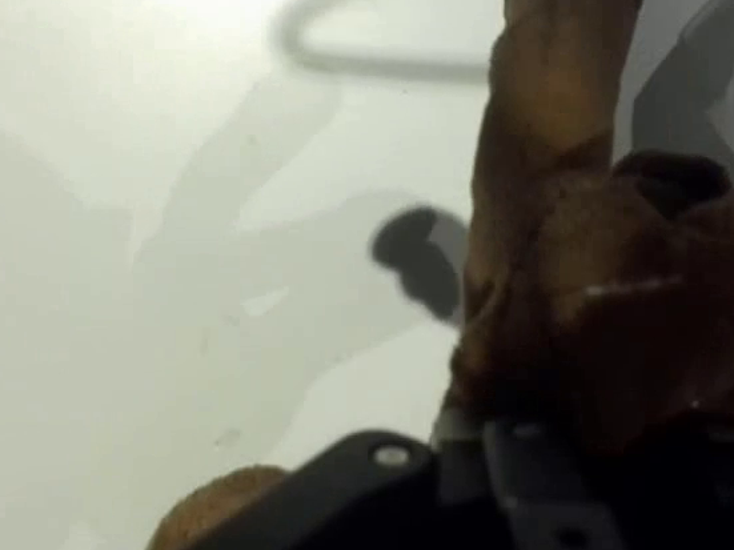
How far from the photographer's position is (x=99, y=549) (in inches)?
19.26

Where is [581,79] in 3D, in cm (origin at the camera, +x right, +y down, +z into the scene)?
(3.5, -3.2, 15.9)

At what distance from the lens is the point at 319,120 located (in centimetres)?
40.0

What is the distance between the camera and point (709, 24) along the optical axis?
37.5 centimetres

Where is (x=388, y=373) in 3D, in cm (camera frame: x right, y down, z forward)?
(1.0, 4.5, 44.2)

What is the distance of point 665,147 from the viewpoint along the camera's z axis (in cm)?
39.6

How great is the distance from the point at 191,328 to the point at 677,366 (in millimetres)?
330

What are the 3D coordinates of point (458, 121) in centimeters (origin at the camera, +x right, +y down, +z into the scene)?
(3.8, -6.3, 39.7)

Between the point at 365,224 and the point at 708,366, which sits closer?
the point at 708,366

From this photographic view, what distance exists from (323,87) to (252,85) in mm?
29

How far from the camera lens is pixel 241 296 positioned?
1.417 feet

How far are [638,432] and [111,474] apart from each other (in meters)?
0.382

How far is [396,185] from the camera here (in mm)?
409

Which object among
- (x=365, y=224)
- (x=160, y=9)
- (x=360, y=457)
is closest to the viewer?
(x=360, y=457)

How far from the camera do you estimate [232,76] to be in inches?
15.54

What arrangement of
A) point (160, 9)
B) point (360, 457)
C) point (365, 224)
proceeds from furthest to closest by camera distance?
point (365, 224) > point (160, 9) > point (360, 457)

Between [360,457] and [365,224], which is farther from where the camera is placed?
[365,224]

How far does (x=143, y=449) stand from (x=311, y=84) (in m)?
0.193

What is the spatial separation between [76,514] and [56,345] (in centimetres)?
9.2

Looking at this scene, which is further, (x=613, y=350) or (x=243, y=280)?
(x=243, y=280)

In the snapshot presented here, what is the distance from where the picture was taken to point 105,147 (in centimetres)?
40.9

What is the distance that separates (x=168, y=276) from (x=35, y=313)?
0.065 metres

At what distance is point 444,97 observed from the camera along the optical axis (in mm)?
393
